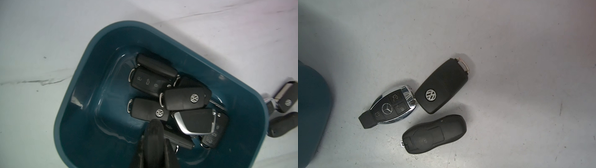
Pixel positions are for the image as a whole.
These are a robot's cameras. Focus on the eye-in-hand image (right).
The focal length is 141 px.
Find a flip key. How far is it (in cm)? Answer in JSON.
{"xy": [442, 88], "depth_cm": 18.1}
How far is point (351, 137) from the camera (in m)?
0.187
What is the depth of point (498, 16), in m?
0.222
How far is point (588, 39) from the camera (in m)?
0.237
